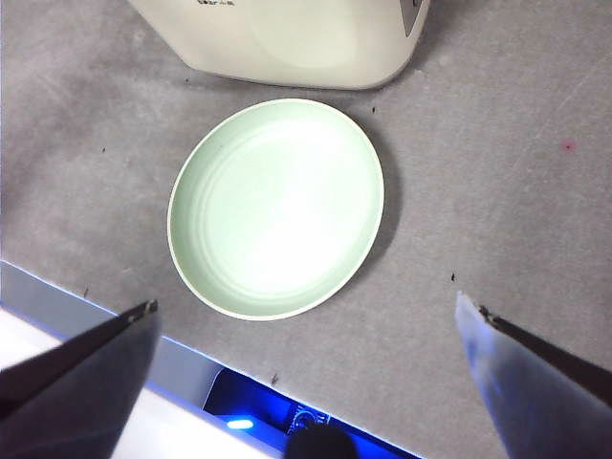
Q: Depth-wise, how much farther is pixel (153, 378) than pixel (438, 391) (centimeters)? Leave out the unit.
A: 8.2
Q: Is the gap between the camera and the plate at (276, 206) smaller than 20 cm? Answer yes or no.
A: no
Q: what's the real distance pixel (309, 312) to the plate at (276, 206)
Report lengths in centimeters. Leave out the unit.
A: 9.9
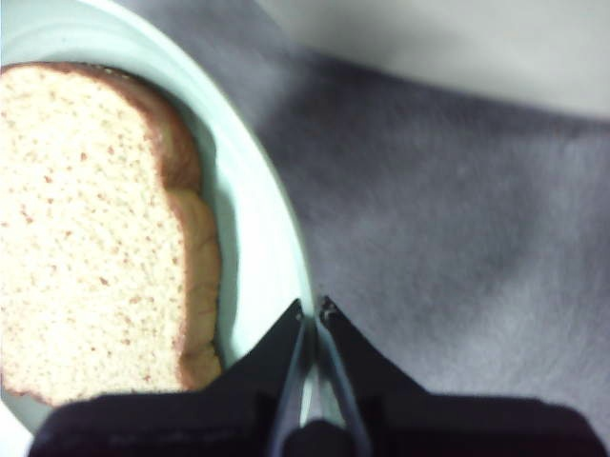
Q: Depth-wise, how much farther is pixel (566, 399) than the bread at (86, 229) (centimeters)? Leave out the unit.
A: 5.7
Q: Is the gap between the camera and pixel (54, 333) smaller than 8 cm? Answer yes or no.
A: no
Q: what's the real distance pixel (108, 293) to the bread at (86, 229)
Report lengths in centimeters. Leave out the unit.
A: 2.4
